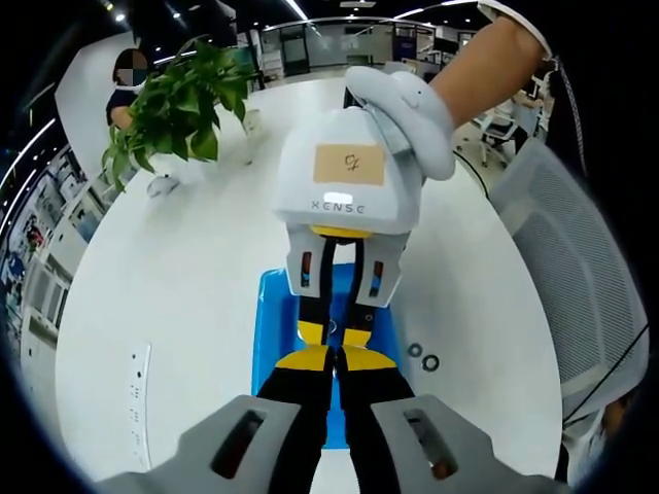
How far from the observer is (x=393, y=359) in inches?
6.28

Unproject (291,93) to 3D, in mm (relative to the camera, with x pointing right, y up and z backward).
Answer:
(-229, 853, -963)

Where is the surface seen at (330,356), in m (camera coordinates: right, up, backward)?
(-0.002, -0.058, -0.106)

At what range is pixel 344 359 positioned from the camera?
0.10m

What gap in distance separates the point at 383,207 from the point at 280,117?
0.77m

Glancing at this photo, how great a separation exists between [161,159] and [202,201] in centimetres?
20.0

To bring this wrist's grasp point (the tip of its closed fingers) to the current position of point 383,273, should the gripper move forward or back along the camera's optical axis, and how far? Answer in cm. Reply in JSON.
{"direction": "forward", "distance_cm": 3.7}

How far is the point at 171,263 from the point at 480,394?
482mm

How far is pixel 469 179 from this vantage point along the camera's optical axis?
1.203 ft

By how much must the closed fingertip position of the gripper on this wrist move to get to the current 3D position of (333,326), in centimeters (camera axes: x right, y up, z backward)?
(-0.4, -2.7, -10.9)

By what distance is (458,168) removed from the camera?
1.289 feet

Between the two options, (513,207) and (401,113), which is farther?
(513,207)

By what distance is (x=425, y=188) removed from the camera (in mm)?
354

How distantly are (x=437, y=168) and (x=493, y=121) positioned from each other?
2.07 metres

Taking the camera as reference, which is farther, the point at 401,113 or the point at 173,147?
the point at 173,147

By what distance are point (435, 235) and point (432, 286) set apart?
0.277ft

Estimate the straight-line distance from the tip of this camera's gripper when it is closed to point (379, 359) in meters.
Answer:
0.03

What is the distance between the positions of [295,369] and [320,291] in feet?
0.28

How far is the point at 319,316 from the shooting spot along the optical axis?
163 millimetres

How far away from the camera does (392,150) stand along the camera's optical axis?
0.08m

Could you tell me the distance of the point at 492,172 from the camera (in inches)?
61.04

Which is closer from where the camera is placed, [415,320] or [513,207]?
[415,320]

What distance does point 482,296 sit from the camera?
224 millimetres

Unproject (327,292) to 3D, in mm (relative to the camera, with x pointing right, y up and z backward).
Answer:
(-4, -35, -167)

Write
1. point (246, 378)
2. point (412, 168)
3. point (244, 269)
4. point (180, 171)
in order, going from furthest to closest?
point (180, 171) → point (244, 269) → point (246, 378) → point (412, 168)

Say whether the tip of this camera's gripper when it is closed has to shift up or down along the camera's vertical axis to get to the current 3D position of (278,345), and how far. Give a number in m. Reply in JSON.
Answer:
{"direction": "down", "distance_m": 0.044}

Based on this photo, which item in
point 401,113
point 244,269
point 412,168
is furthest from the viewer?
point 244,269
